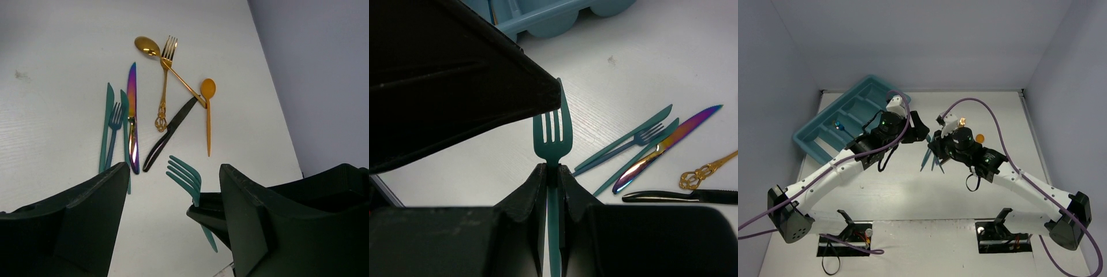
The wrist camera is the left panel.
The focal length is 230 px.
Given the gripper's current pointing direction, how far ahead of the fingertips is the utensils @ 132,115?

21.7 cm

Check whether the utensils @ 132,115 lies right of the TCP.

Nope

